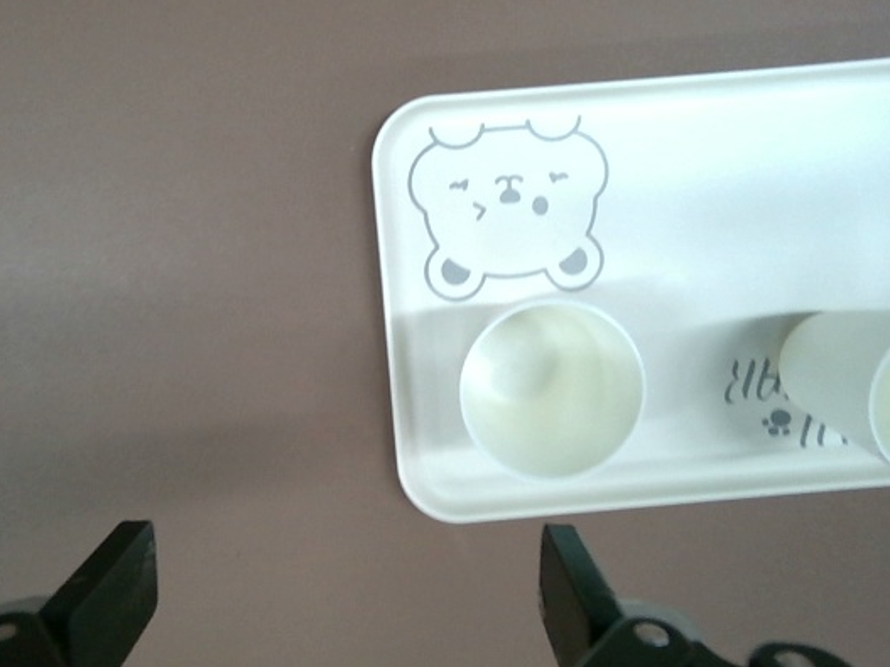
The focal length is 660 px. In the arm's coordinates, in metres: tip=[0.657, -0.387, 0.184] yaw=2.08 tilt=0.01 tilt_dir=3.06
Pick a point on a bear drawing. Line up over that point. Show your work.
Bear drawing: pixel (507, 206)
Spot straight below the gripper: (368, 399)
Error right in the picture ≈ 0.075 m
Error up in the picture ≈ 0.101 m
Picture right, in the arm's axes = (cos(yaw), sin(yaw)) = (cos(2.08), sin(2.08)) = (-0.487, 0.873)
Picture up, in the arm's axes = (-sin(yaw), cos(yaw)) = (-0.873, -0.487)
Move = error right × picture right + error up × picture up = 0.075 × (-0.487, 0.873) + 0.101 × (-0.873, -0.487) = (-0.125, 0.016) m
Target = tip + move = (0.657, -0.387) + (-0.125, 0.016) = (0.532, -0.371) m
Distance to move = √((-0.125)² + 0.016²) = 0.126 m
Lined up already (within 0.02 m)? 0.126 ≥ 0.02, so no
